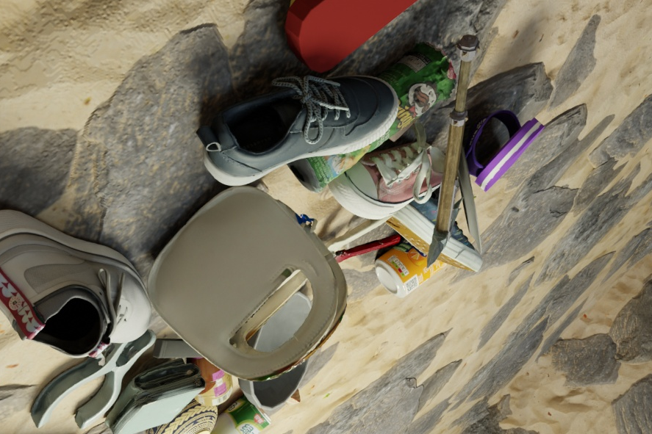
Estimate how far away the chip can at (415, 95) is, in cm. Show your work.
Edges: (296, 178), (450, 59)
Physical size across the view ≈ 23.1 cm
Size in the image = sqrt((450 - 296)^2 + (178 - 59)^2) = 195 px
Focal length ≈ 670 px
Depth = focal length * physical size / size in the image = 670 * 23.1 / 195 = 79.4 cm
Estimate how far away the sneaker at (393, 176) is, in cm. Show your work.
Edges: (345, 209), (440, 149)
Physical size across the view ≈ 15.0 cm
Size in the image = sqrt((440 - 345)^2 + (209 - 149)^2) = 112 px
Depth = focal length * physical size / size in the image = 670 * 15.0 / 112 = 89.7 cm
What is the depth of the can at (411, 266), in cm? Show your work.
Edges: (375, 270), (444, 264)
Physical size across the view ≈ 11.9 cm
Size in the image = sqrt((444 - 375)^2 + (270 - 264)^2) = 69 px
Depth = focal length * physical size / size in the image = 670 * 11.9 / 69 = 115.6 cm
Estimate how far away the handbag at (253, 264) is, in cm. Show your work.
Edges: (186, 222), (314, 350)
Physical size across the view ≈ 20.4 cm
Size in the image = sqrt((314 - 186)^2 + (350 - 222)^2) = 181 px
Depth = focal length * physical size / size in the image = 670 * 20.4 / 181 = 75.5 cm
